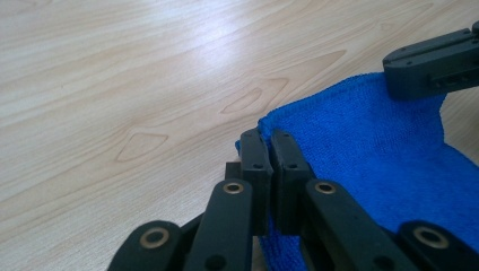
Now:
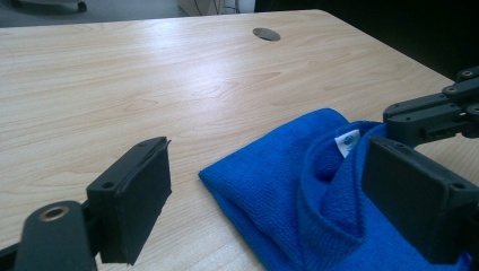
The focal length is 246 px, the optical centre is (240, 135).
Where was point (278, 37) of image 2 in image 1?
out of view
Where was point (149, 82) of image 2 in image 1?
[150, 96]
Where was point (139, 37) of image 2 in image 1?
[126, 9]
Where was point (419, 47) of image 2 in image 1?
out of view
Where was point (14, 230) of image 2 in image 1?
out of view
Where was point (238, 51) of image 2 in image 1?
[277, 17]
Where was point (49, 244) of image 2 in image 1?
on the gripper
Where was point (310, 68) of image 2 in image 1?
[385, 37]
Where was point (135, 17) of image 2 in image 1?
out of view
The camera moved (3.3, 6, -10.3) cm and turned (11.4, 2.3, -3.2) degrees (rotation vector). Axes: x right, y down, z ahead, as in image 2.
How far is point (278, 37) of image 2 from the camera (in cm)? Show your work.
Match in image 1: out of view, so can't triangulate
Depth ~ 41.6 cm
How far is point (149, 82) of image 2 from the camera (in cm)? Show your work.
Match in image 1: (150, 96)
Lens distortion: small
Without the rotation = (150, 96) rotated by (-11.4, -2.3, 3.2) degrees = (141, 140)
Shift in y = 140 - 82 = 58 px
Pixels from centre = 140 - 135 = 5 px
Depth = (focal length * move down - pixels from centre * move ahead) / shift = (246 * 6 - 5 * (-10.3)) / 58 = (1476 - (-51.5)) / 58 = 1527.5 / 58 = 26.3 cm
